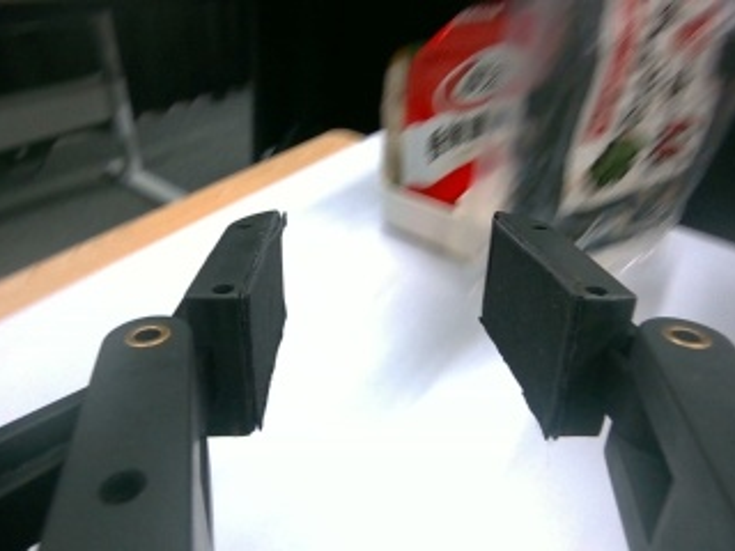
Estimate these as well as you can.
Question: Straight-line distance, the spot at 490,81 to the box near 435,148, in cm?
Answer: 7.2

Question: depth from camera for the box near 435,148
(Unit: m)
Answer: 0.447

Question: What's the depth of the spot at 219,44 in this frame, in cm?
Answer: 248.1

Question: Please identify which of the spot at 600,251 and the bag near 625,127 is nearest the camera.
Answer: bag near 625,127

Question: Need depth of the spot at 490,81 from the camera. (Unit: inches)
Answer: 17.0

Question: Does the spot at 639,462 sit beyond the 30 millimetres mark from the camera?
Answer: Yes

